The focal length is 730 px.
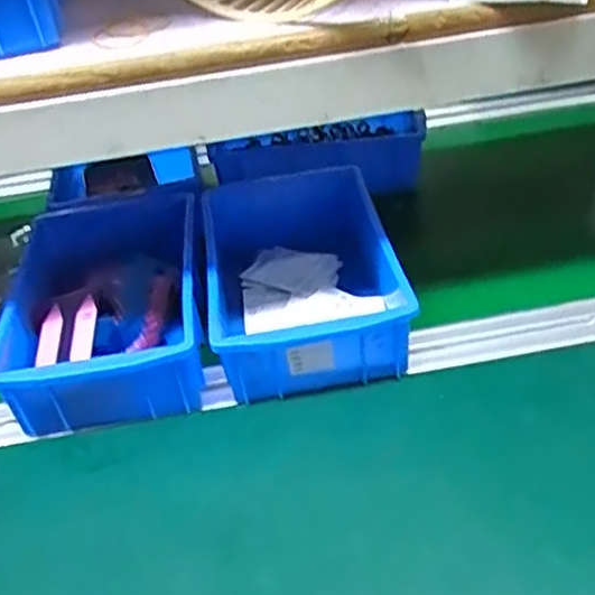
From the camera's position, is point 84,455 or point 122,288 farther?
point 122,288

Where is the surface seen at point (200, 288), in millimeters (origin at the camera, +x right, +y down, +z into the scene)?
(-70, -6, 523)

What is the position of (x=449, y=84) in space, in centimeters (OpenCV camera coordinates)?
(9.0, -12.5, 42.4)

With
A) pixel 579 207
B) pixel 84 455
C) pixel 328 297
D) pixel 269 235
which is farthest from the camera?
pixel 579 207

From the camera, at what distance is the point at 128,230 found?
598 millimetres

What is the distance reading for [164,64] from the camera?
1.251 ft

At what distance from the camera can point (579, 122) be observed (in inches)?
30.37

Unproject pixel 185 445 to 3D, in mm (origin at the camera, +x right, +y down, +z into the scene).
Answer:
(-71, 94, 462)

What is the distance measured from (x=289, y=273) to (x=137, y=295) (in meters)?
0.123

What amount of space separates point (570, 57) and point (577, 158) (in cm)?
42.7

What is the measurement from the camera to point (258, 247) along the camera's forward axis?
0.587 metres

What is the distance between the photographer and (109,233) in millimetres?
594

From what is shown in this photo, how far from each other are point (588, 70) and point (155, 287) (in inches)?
13.30

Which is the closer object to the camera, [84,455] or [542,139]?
[84,455]

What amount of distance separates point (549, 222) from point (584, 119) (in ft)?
0.405

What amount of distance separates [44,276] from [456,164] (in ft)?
1.369

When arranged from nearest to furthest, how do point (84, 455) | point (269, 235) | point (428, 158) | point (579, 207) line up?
point (84, 455), point (269, 235), point (428, 158), point (579, 207)

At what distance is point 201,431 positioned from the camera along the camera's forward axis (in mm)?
468

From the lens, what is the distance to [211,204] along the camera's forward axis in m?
0.577

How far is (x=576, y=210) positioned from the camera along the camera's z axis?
83.4 cm

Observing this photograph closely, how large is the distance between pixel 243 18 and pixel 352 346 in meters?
0.207

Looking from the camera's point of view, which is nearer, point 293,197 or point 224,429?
point 224,429

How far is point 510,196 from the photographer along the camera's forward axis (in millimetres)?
802
